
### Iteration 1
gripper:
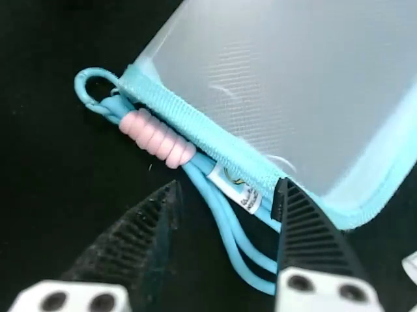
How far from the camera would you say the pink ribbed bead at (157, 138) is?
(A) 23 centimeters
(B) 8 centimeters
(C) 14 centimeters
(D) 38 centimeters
C

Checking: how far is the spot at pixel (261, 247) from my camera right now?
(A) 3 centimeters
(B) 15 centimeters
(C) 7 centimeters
B

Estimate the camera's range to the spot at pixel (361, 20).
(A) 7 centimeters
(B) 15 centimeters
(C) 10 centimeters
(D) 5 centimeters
B


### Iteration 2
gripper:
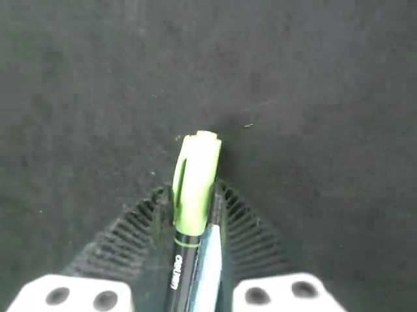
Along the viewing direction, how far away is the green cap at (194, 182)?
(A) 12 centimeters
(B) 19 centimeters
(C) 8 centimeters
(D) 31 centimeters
A

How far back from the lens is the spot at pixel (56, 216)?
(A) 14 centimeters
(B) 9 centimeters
A

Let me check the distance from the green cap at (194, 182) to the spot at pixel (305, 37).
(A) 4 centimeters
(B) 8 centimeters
B

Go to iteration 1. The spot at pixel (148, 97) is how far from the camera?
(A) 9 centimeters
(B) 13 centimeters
B

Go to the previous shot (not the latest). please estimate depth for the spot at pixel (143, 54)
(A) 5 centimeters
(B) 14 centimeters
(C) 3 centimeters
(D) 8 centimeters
B

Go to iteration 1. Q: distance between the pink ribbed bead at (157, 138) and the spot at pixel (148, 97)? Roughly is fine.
2 centimeters

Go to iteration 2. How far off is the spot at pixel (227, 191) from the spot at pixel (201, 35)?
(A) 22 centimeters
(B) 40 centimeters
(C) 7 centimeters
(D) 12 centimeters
C

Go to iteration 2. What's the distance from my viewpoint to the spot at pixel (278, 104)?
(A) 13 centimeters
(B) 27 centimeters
A

